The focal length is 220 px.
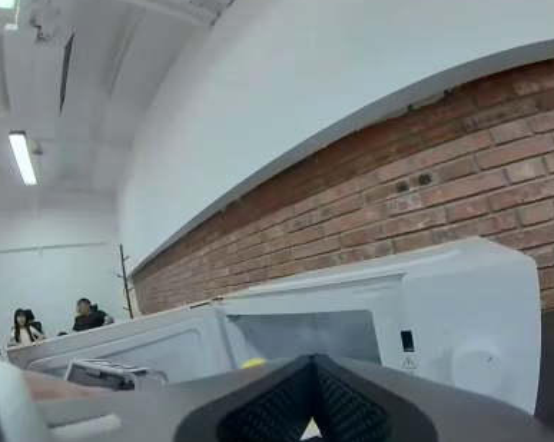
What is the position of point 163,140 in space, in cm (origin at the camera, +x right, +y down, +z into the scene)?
(-92.8, -65.9, 170.5)

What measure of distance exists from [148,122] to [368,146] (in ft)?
7.893

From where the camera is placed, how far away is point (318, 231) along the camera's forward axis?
80.0 centimetres

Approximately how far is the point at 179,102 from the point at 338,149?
136.8 centimetres

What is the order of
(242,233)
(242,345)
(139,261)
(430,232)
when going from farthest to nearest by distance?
(139,261), (242,233), (430,232), (242,345)

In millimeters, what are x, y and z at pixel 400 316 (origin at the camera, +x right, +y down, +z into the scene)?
(109, 85, 161)

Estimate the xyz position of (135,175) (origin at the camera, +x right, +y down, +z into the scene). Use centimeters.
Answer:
(-171.6, -57.6, 248.5)

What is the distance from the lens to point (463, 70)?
0.376 metres

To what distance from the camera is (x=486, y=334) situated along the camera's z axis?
0.288ft

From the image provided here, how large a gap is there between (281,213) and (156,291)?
7.367ft

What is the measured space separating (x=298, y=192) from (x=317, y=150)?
0.183 metres

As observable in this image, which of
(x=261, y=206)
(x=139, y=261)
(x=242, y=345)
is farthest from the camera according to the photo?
(x=139, y=261)

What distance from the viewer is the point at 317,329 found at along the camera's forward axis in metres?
0.520

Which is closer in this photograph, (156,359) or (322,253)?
(156,359)

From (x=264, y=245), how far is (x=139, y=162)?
7.042ft

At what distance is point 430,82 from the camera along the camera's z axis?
1.439 feet

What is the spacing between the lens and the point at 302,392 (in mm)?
83

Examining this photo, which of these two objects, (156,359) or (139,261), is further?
(139,261)

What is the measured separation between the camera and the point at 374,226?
2.111 feet

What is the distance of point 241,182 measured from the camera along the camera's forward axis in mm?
936

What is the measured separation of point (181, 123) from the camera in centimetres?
145.2

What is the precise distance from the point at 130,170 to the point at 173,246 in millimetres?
1611

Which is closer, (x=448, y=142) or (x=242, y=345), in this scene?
(x=242, y=345)
